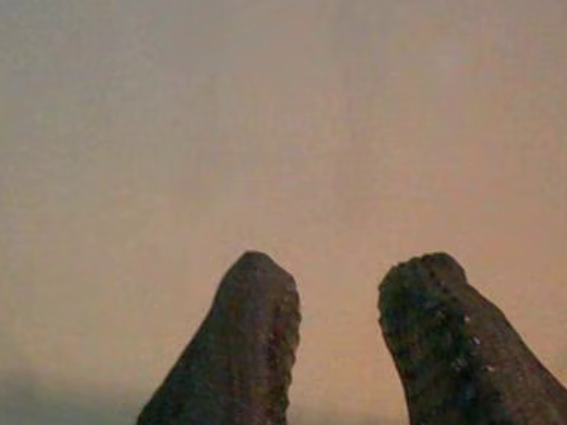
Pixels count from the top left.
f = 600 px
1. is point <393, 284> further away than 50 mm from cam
Yes.
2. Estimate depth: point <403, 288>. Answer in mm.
Approx. 94 mm.
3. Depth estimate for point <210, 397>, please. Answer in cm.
Approx. 6.5 cm.
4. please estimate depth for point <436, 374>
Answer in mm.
Approx. 78 mm.
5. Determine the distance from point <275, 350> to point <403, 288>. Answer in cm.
Approx. 2.7 cm.
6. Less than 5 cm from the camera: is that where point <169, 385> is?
No.
